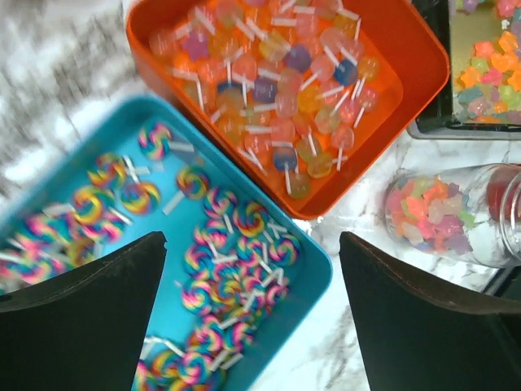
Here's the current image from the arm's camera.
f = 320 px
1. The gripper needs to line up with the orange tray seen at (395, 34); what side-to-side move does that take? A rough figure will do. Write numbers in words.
Right by five inches
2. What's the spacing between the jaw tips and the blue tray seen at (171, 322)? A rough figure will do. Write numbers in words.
Six inches
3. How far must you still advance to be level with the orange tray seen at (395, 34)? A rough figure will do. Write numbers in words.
Eight inches
